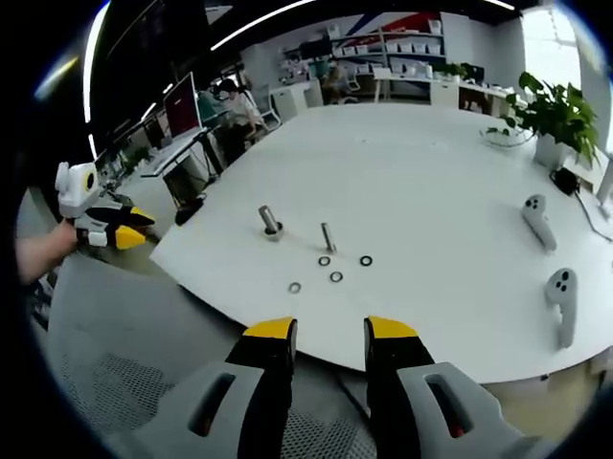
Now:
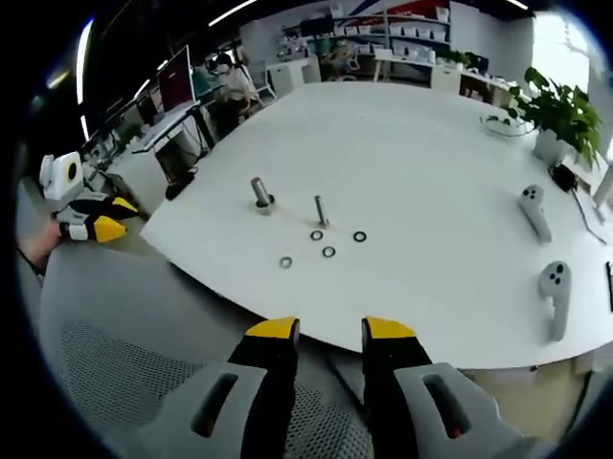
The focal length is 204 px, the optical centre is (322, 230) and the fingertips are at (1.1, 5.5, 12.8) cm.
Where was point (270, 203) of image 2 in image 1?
[278, 230]
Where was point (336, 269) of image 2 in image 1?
[343, 293]
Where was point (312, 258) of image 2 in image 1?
[320, 283]
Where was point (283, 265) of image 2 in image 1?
[292, 290]
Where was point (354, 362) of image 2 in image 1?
[362, 381]
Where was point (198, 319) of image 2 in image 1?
[210, 341]
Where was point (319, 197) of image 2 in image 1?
[325, 224]
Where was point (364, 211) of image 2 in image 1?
[369, 235]
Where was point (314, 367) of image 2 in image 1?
[326, 388]
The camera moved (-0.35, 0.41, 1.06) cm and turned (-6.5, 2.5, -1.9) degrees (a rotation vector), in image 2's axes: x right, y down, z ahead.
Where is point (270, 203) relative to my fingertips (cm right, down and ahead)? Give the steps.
In image 1: (278, 230)
Lens distortion: small
Corrected for the turn = (278, 230) rotated by (6.5, -2.5, 1.9) degrees = (269, 205)
Parallax in y = 205 − 203 = 2 px, too small to triangulate
Estimated depth ≈ 34.1 cm
Right of the camera ≈ -8.9 cm
Down from the camera ≈ -4.8 cm
Offset = (right, down, depth) − fingertips = (-8.9, -4.8, 34.1) − (1.1, 5.5, 12.8) = (-10.0, -10.3, 21.3) cm
Would closing now pinch that exact spot? no
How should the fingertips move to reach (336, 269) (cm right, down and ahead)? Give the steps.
In image 1: (343, 293)
Lens distortion: small
Corrected for the turn = (343, 293) rotated by (6.5, -2.5, 1.9) degrees = (332, 269)
Parallax in x = 332 − 336 = -4 px, too small to triangulate
Estimated depth ≈ 26.5 cm
Right of the camera = (x − centre x) × depth ÷ focal length = (336 − 322) × 26.5 ÷ 204 = 1.8 cm
Down from the camera = (y − centre y) × depth ÷ focal length = (269 − 230) × 26.5 ÷ 204 = 5.1 cm
Offset = (right, down, depth) − fingertips = (1.8, 5.1, 26.5) − (1.1, 5.5, 12.8) = (0.7, -0.4, 13.7) cm
Would closing now pinch that exact spot? no
